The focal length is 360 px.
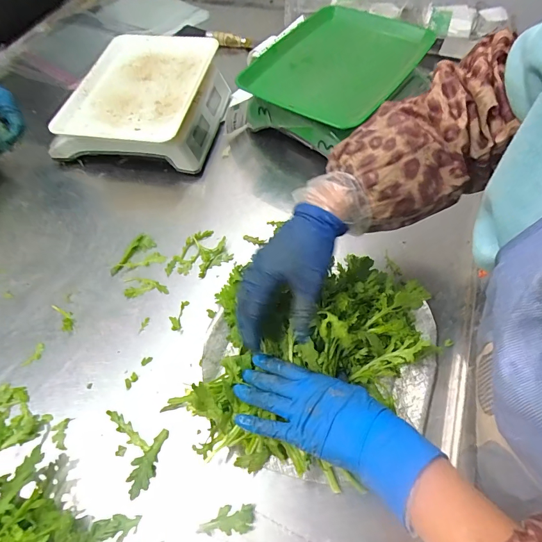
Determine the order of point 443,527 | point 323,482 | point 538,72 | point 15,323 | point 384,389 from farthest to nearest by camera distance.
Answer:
point 15,323
point 384,389
point 323,482
point 538,72
point 443,527

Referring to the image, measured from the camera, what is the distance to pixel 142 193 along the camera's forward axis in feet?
1.948

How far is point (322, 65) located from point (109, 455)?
0.633 meters

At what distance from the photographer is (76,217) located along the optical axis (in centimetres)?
57.5

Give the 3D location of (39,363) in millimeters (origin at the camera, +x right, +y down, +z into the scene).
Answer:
(-294, 117, 456)

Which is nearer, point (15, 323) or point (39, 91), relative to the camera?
point (15, 323)

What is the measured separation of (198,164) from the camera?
59.0cm

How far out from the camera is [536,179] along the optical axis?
25.5 centimetres

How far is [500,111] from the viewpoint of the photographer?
1.006ft

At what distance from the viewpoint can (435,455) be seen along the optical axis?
266 millimetres

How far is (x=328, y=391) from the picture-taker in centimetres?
33.6

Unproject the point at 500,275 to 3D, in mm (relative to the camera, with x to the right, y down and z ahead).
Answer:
(183, 3, 287)

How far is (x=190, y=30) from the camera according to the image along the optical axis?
2.778ft

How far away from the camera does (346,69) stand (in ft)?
1.949

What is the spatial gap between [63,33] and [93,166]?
0.444 meters

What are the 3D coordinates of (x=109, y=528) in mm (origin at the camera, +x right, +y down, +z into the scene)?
(-160, 255, 356)

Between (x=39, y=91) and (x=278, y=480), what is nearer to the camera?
(x=278, y=480)

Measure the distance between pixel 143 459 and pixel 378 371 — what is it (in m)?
0.275

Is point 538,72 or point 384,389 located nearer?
point 538,72

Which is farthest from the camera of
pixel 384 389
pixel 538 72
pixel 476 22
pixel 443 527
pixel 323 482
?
pixel 476 22

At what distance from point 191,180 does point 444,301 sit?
1.406 ft

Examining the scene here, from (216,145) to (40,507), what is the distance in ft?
1.797

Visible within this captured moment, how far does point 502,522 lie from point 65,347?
1.582 ft
